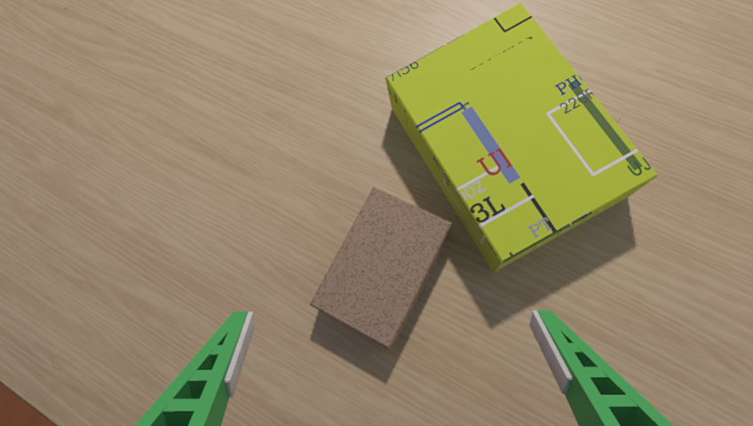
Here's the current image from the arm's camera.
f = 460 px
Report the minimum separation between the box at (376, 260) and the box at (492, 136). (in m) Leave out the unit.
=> 0.007
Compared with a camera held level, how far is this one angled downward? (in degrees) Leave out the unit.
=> 74
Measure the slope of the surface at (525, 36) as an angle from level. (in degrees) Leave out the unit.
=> 0
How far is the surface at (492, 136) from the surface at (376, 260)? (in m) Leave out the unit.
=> 0.078
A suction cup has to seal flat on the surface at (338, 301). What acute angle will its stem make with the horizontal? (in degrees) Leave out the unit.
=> 90
